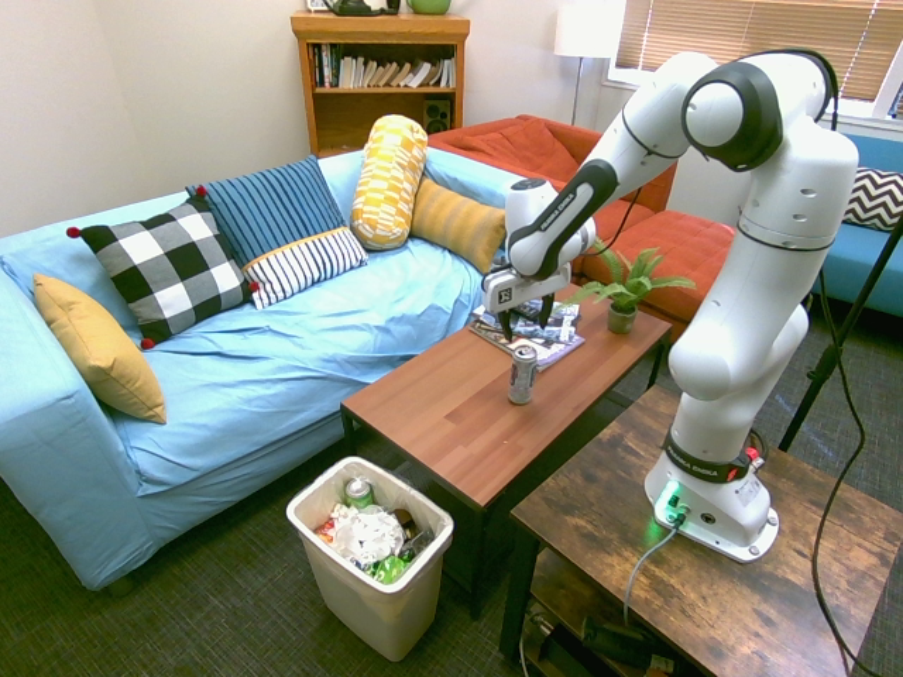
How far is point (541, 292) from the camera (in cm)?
117.1
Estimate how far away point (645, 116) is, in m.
0.756
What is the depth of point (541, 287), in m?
1.163
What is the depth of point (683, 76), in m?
0.710
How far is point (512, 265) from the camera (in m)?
0.976
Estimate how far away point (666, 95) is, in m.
0.727
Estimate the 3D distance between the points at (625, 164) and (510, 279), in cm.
36.3
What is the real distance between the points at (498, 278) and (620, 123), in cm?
39.4
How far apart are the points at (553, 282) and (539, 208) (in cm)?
20.5
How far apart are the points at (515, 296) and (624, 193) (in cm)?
35.6
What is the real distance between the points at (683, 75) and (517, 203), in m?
0.367
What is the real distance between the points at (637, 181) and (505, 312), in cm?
41.8
